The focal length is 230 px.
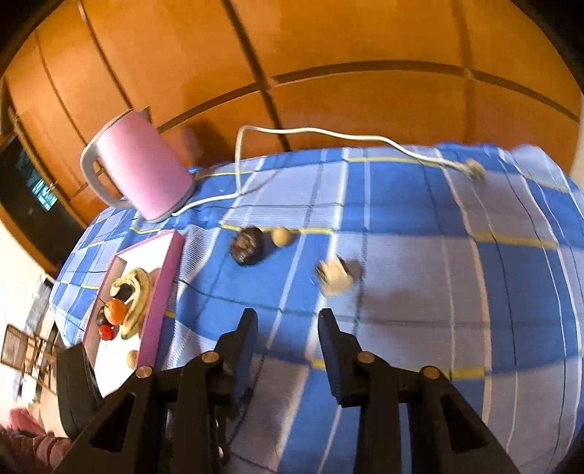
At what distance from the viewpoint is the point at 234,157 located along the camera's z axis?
1.596ft

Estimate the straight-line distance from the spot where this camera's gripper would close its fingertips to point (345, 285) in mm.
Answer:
92

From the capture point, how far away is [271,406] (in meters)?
0.159

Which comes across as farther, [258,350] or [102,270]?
[102,270]

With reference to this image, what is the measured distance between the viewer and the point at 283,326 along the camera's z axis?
0.208m

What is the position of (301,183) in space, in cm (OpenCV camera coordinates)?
(2.3, -11.3, 34.2)

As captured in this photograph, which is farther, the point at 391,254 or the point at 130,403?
the point at 391,254

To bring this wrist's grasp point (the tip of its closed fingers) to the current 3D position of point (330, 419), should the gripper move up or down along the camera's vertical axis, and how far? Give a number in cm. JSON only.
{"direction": "down", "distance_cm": 9.4}

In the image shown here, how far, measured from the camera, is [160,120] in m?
0.426

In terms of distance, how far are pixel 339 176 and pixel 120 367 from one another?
427 mm

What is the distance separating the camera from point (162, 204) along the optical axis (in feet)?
1.284

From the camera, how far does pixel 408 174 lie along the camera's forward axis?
28.3 cm

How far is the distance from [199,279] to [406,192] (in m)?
0.296

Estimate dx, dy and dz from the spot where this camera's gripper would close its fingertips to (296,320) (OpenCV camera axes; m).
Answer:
(0.008, 0.027, 0.080)

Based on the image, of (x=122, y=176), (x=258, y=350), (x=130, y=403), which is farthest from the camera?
(x=122, y=176)

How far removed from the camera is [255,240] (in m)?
0.255

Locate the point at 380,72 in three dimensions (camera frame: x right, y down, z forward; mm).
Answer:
(155, -304, 256)

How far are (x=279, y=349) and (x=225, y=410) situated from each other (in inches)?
3.00

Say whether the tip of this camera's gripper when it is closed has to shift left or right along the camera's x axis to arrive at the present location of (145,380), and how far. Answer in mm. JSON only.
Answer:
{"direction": "left", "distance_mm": 48}

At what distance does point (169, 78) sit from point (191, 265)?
428mm

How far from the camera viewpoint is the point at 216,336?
0.217m

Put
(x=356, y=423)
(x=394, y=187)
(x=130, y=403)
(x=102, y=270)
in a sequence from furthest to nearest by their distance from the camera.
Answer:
(x=102, y=270), (x=394, y=187), (x=356, y=423), (x=130, y=403)

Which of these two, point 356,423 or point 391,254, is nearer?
point 356,423

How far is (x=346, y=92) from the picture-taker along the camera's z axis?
0.309 meters

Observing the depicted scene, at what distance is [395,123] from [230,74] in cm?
32.4

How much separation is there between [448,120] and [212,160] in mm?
532

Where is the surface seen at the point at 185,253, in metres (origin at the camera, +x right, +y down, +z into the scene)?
(-0.143, -0.002, 0.294)
